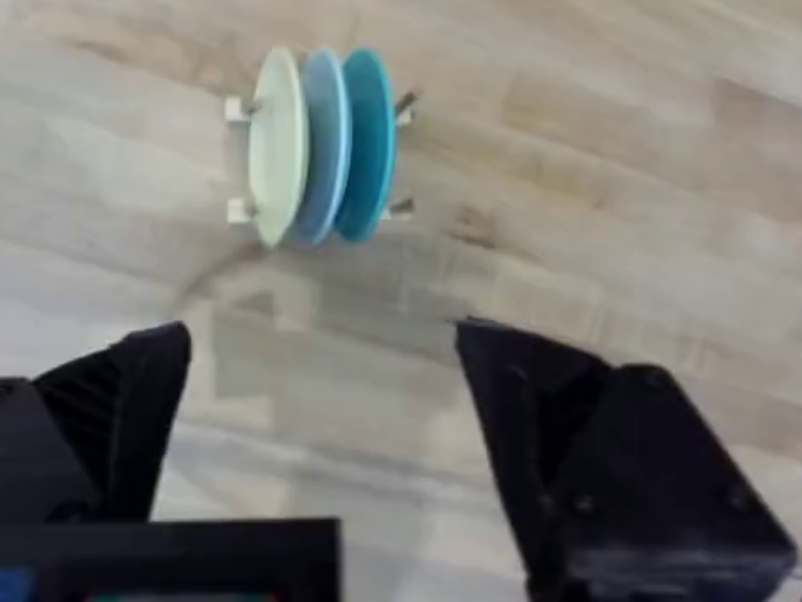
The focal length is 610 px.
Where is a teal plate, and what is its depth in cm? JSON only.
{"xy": [366, 141], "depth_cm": 34.0}
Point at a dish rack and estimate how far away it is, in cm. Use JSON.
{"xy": [237, 210], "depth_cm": 40.9}
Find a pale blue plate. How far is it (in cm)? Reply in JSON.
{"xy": [321, 148], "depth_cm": 32.5}
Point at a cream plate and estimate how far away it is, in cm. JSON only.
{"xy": [276, 148], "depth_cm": 35.9}
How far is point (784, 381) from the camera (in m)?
0.49
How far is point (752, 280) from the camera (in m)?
0.49
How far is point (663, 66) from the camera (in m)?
0.47
